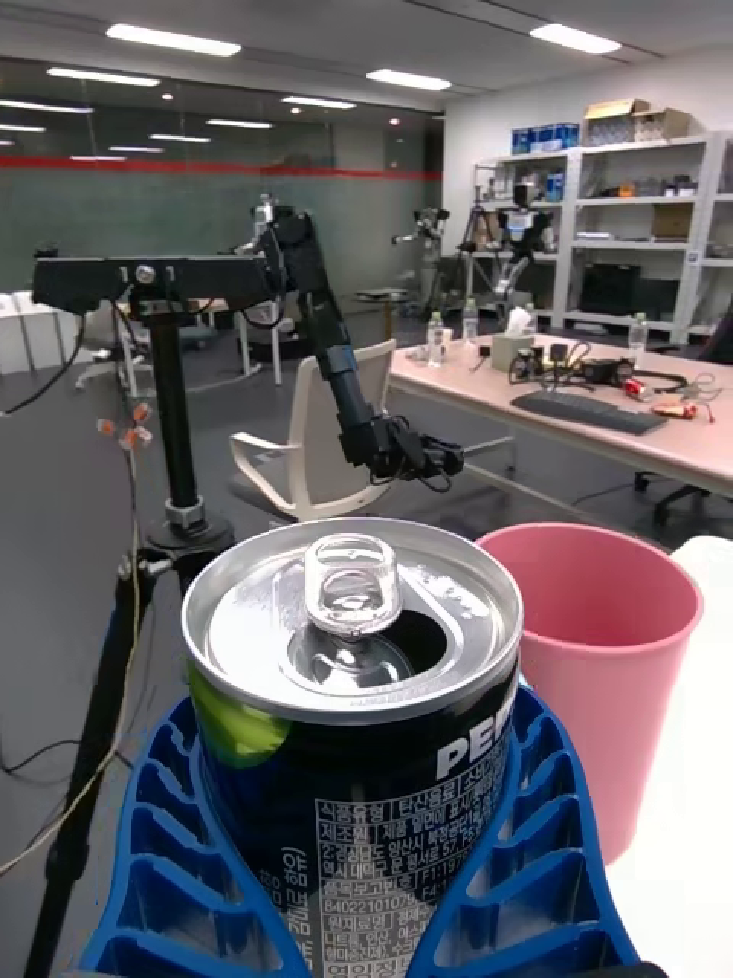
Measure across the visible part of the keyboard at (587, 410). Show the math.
Actual size ≈ 42.5 cm
Endpoints: (519, 396), (659, 426)
Apparent size = √((659 - 519)² + (426 - 396)²) = 143 px
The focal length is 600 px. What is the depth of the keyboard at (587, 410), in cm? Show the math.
Depth = focal length · actual size / apparent size = 600 · 42.5 / 143 = 178.3 cm
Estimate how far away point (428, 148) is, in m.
7.61
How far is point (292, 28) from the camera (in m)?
5.14
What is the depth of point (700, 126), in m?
6.10
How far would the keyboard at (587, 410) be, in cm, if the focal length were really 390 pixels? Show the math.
Depth = focal length · actual size / apparent size = 390 · 42.5 / 143 = 115.9 cm
